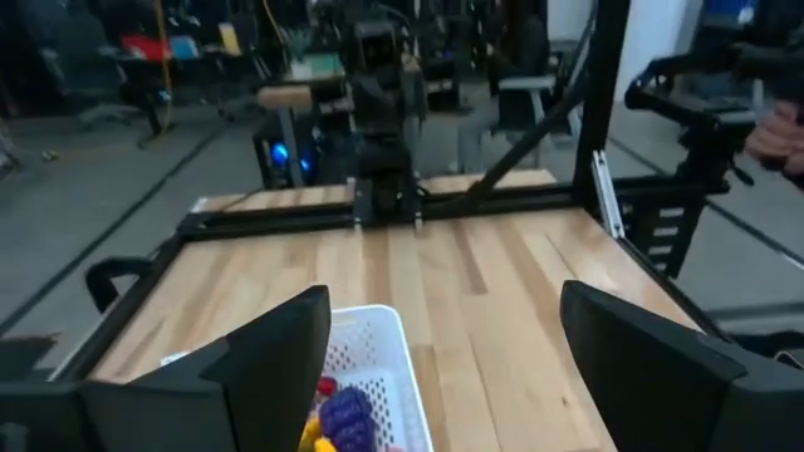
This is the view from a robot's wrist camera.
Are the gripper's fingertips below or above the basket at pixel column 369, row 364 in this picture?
above
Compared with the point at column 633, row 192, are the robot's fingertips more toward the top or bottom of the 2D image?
bottom
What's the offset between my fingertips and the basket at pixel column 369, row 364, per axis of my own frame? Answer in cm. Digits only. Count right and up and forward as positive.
[-5.4, -25.3, 29.3]
